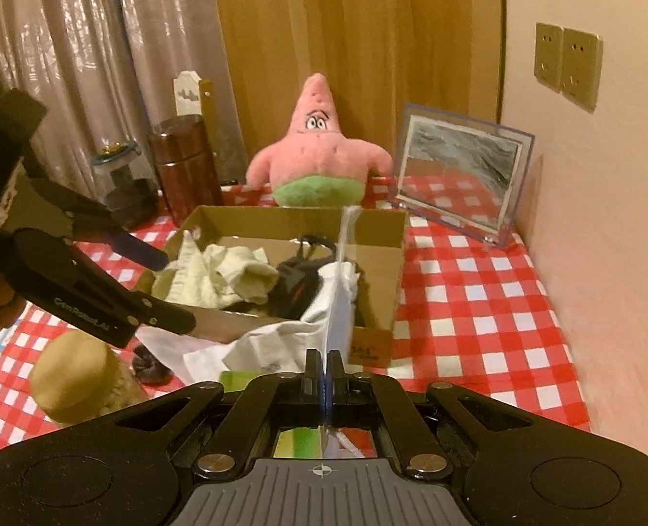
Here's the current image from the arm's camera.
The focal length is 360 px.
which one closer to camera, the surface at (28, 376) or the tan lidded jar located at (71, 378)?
The tan lidded jar located at (71, 378).
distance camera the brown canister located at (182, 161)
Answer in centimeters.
56.8 centimeters.
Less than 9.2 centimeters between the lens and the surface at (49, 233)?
No.
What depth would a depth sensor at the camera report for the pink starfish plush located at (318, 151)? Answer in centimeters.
54.3 centimeters.
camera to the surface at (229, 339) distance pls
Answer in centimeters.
41.3 centimeters.
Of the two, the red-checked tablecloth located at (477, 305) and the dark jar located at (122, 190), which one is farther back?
The dark jar.
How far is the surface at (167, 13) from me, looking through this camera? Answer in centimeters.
118.3 centimeters.
